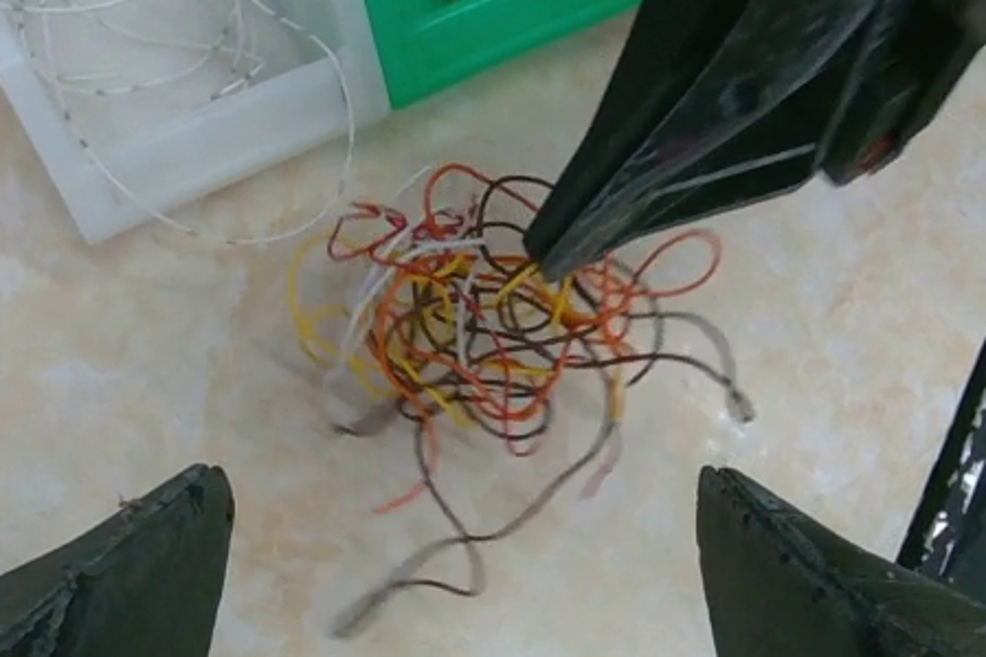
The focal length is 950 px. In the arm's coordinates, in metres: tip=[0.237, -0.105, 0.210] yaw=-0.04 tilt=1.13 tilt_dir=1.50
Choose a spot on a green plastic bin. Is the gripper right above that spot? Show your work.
Green plastic bin: pixel (449, 38)
Where the gripper would land: (415, 570)
Error right in the picture ≈ 0.007 m
Error up in the picture ≈ 0.191 m
Picture right, in the arm's axes = (cos(yaw), sin(yaw)) = (cos(-0.04), sin(-0.04)) = (0.999, -0.040)
Picture up, in the arm's axes = (-sin(yaw), cos(yaw)) = (0.040, 0.999)
Move = error right · picture right + error up · picture up = 0.007 · (0.999, -0.040) + 0.191 · (0.040, 0.999) = (0.015, 0.191) m
Goal = tip + move = (0.237, -0.105) + (0.015, 0.191) = (0.252, 0.086) m
Length of the move = √(0.015² + 0.191²) = 0.192 m
Lined up (within 0.02 m)? 0.192 ≥ 0.02, so no
